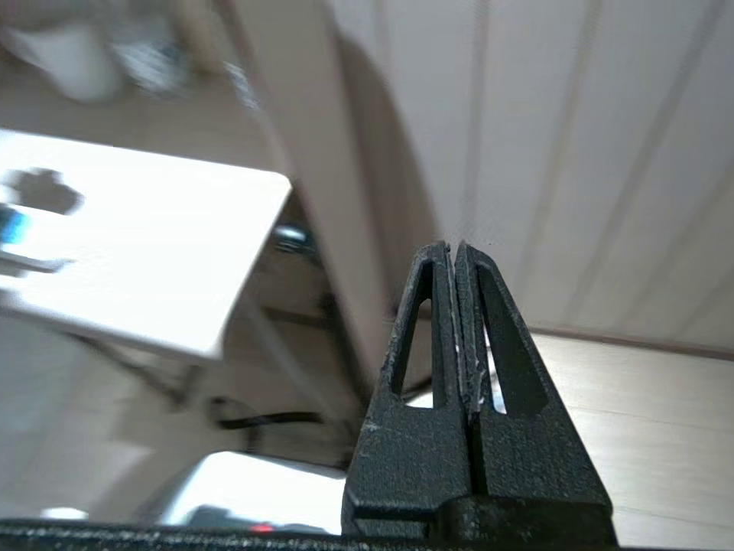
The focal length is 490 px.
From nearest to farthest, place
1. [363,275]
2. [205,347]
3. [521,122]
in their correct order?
[205,347], [521,122], [363,275]

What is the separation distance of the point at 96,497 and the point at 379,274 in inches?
32.65

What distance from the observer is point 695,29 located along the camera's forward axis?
0.463 m

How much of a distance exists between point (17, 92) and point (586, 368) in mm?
1176

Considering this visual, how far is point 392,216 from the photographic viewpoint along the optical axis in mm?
866

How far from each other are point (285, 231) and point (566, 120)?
0.370 m

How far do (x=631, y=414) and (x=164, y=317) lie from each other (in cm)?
102.0

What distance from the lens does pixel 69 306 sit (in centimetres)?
50.3

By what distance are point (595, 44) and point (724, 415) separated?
37.05 inches

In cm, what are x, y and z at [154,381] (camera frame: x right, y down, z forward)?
(-52.6, 26.3, 127.1)

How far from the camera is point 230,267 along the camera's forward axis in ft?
1.628

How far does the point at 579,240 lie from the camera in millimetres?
776

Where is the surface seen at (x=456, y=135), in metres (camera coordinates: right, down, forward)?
(0.121, -0.191, 0.666)

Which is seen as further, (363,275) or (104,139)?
(363,275)

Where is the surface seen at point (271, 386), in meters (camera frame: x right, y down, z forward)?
(-0.231, 0.270, 1.224)

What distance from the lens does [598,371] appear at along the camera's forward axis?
1126 mm

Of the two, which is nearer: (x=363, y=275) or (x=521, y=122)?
(x=521, y=122)

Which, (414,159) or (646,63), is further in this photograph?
(414,159)

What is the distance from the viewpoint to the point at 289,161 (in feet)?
1.618

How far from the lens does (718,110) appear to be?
0.525m

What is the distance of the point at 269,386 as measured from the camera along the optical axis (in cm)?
122.5

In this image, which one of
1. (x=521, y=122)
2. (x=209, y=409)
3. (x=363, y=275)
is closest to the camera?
(x=521, y=122)

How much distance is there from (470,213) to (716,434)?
77.7 centimetres
